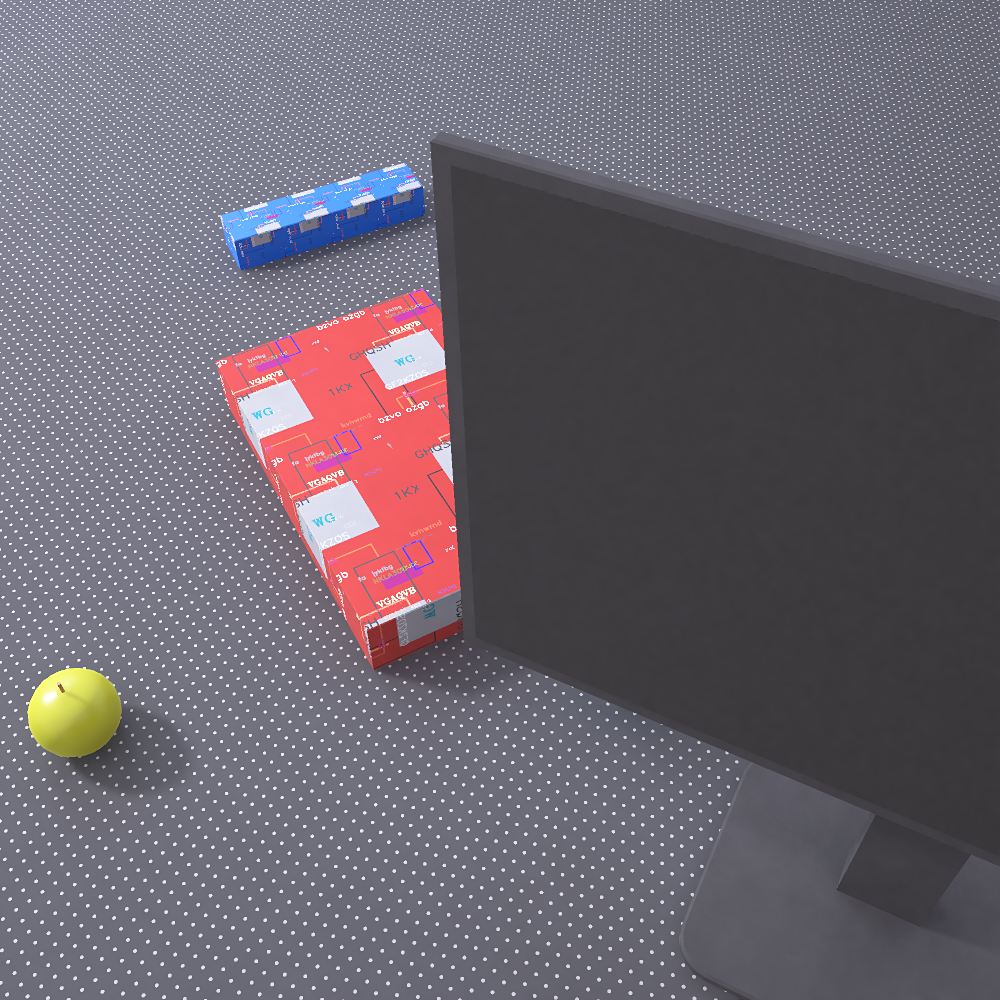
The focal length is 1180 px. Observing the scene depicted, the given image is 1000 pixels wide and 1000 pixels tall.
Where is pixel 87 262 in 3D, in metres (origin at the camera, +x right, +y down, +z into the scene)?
(-0.428, -0.247, 1.221)

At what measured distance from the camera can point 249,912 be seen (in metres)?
0.78

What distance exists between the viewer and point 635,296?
478mm

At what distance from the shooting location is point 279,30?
152.2cm

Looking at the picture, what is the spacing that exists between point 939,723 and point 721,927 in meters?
0.25

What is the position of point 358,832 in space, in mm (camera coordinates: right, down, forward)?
(-98, 230, 814)

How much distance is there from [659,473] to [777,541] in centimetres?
6.3

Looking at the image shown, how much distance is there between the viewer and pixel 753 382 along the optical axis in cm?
48.1

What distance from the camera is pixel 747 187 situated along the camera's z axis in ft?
4.23

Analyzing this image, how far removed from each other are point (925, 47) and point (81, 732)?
1279mm

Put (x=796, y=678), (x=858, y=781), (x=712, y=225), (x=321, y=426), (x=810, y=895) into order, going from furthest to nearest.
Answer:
1. (x=321, y=426)
2. (x=810, y=895)
3. (x=858, y=781)
4. (x=796, y=678)
5. (x=712, y=225)

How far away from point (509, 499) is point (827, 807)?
0.36 m

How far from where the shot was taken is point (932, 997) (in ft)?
2.39

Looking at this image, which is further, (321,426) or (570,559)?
(321,426)

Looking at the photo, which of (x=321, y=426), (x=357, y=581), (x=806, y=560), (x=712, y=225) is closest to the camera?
(x=712, y=225)

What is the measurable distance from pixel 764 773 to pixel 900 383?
0.45 meters

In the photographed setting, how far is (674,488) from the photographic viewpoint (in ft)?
1.80

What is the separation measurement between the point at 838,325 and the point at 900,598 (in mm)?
152

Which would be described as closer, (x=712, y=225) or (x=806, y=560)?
(x=712, y=225)

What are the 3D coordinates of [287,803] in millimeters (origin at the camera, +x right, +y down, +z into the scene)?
(-150, 214, 829)

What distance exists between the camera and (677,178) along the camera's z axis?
1302 mm

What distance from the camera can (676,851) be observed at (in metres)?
0.80

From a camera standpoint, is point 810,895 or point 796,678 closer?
point 796,678
